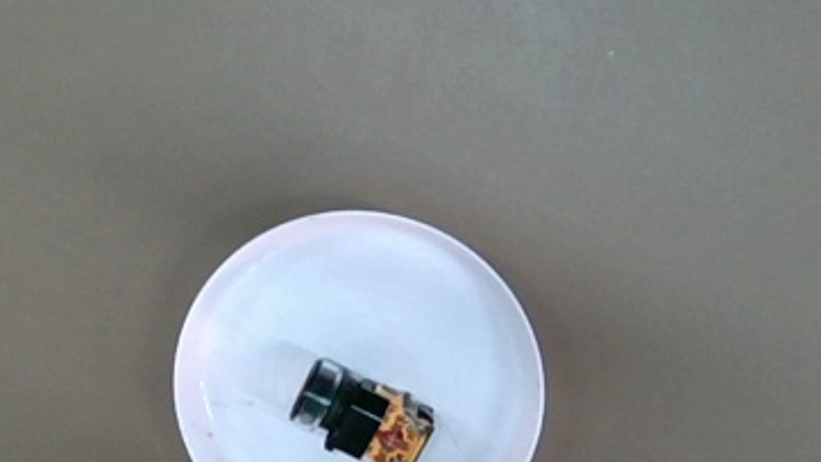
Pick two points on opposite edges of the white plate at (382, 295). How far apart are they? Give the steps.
Real span ≈ 18.4 cm
Opposite edges: (175, 388), (543, 388)
Apparent span = 543 - 175 = 368 px
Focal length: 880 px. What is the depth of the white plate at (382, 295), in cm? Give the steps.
Depth = focal length * real span / apparent span = 880 * 18.4 / 368 = 44.0 cm
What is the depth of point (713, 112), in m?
0.40
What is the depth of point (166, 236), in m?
0.46
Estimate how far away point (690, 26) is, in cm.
39.4
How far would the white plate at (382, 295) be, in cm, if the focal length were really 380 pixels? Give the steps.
Depth = focal length * real span / apparent span = 380 * 18.4 / 368 = 19.0 cm
